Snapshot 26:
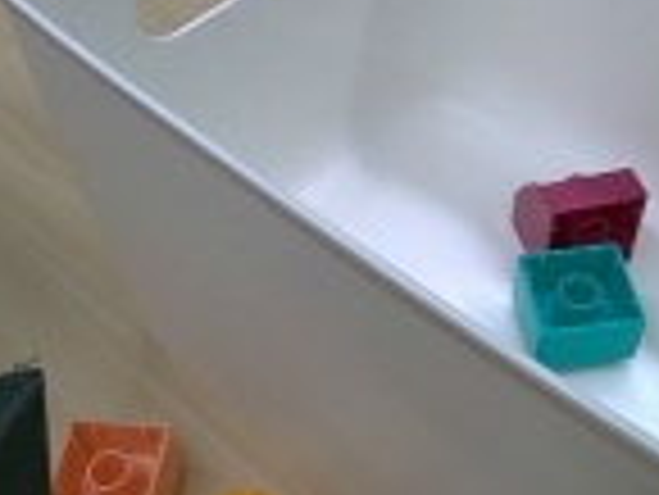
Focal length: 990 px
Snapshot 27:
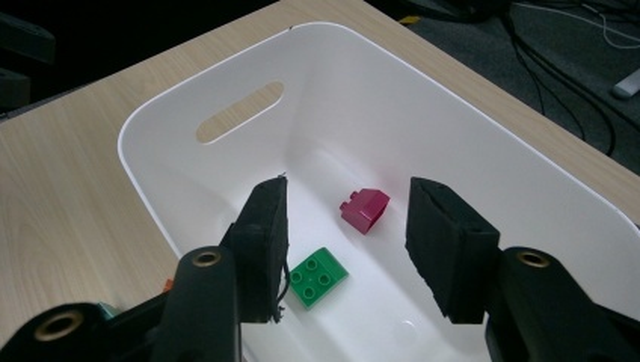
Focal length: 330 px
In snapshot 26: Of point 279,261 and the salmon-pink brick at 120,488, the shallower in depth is point 279,261.
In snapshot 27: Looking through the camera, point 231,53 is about 45.3 centimeters away.
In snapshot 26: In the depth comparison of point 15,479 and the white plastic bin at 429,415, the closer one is point 15,479.
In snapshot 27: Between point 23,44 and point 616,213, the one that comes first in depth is point 616,213.
